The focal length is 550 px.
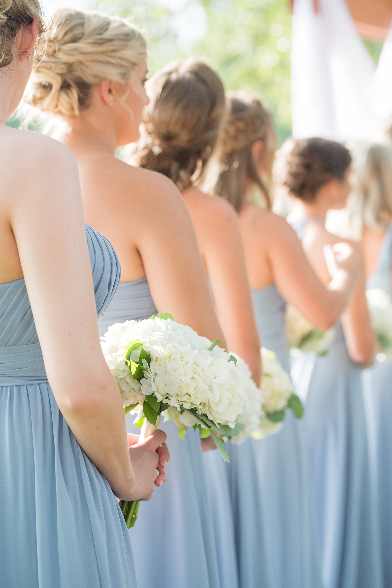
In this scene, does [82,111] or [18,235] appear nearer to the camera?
[18,235]

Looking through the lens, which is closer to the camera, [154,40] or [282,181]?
[282,181]

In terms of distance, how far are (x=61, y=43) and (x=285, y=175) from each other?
2323mm

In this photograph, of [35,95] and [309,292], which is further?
[309,292]

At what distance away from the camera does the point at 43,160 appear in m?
1.31

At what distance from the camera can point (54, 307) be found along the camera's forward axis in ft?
4.25

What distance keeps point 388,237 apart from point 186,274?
10.5ft

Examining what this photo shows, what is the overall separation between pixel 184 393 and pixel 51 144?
75cm

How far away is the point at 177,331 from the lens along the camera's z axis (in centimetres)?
162

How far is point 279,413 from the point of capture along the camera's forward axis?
9.39 feet

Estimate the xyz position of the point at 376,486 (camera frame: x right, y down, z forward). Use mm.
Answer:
(1424, 1510, 4336)

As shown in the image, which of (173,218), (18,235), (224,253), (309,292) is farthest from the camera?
(309,292)

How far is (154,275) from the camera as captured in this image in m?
2.01

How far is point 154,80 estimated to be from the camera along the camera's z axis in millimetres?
2635

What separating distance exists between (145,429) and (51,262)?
732 millimetres

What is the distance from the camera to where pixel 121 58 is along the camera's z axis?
210cm

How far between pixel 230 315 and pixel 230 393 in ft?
3.78

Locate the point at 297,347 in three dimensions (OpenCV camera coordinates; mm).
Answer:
(684, 361, 3717)

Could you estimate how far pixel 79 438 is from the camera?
1435mm

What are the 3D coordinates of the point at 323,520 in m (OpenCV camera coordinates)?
(0.92, 1.62, 3.96)

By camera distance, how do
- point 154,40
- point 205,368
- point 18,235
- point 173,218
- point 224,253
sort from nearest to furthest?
point 18,235
point 205,368
point 173,218
point 224,253
point 154,40

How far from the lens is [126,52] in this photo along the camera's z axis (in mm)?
2105

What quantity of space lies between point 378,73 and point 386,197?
2.24m
